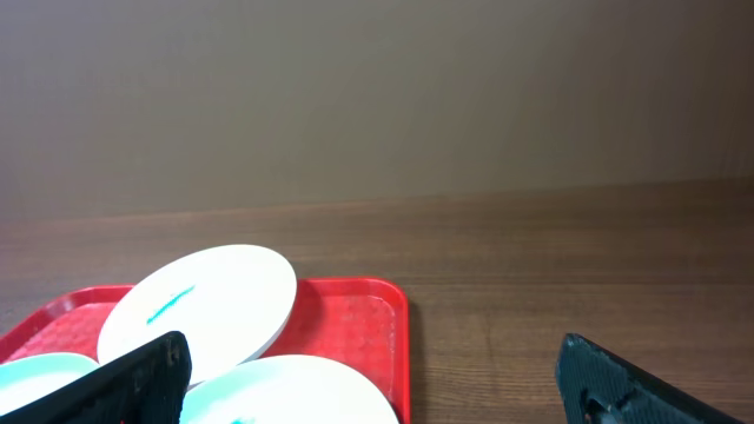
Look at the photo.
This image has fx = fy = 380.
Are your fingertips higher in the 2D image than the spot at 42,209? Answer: No.
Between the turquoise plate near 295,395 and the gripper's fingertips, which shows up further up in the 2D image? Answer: In the 2D image, the gripper's fingertips appear further up.
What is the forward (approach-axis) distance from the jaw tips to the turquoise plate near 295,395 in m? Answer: Approximately 0.136 m.
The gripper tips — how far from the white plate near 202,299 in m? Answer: 0.370 m, roughly.
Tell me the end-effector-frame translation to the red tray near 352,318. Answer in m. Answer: In the gripper frame, the offset from the fingertips to the red tray near 352,318 is 0.022 m left, 0.182 m down and 0.227 m forward.
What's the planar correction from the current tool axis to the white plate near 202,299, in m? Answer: It's 0.186 m left and 0.186 m down in the gripper's frame.
